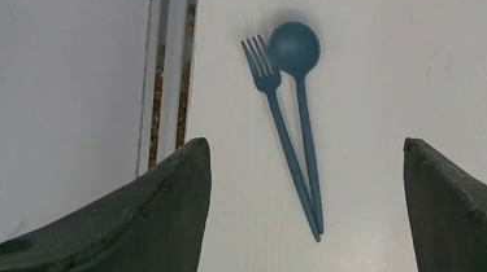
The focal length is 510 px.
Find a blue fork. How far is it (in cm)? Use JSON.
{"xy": [264, 68], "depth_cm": 42.6}
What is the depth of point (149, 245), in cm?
9.4
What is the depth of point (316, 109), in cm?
42.5
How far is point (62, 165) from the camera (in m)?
0.40
